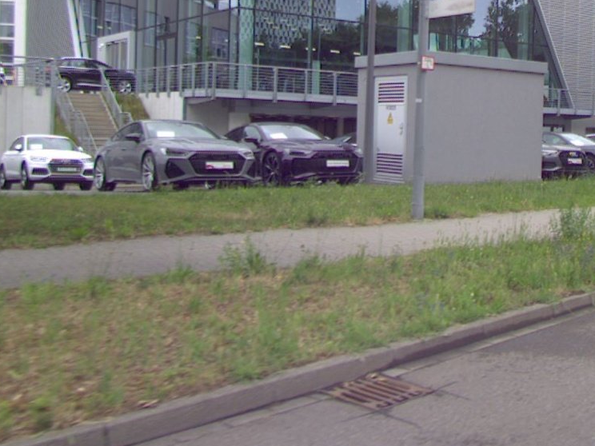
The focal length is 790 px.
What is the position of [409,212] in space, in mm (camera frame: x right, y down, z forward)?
(1665, -150, 11608)

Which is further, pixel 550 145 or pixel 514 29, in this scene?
pixel 514 29

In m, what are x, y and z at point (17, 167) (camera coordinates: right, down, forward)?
(-8.06, -1.62, 24.15)

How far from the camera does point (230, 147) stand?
14662mm

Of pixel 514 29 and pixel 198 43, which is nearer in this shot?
pixel 198 43

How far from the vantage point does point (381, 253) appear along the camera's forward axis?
27.1 feet

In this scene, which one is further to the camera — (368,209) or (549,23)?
(549,23)

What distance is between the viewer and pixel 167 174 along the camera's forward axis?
1414cm

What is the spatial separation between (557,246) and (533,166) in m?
9.29

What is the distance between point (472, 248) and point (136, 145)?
8.57 metres

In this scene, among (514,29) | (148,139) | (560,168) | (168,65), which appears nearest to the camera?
(148,139)

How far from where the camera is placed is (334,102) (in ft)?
112

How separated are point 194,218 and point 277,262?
8.68 ft

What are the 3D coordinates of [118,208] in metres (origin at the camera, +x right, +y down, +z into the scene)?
(-2.32, -0.21, 10.89)

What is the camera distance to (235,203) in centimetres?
1187

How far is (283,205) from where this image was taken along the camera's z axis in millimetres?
11886

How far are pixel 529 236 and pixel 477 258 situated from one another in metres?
1.44

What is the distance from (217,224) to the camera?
10.2 meters

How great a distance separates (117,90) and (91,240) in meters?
26.9

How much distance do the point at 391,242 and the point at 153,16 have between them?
227ft

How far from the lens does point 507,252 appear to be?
26.6ft

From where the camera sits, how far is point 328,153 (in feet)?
51.3

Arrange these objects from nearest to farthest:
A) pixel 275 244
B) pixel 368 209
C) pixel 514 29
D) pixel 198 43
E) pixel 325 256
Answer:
pixel 325 256, pixel 275 244, pixel 368 209, pixel 198 43, pixel 514 29
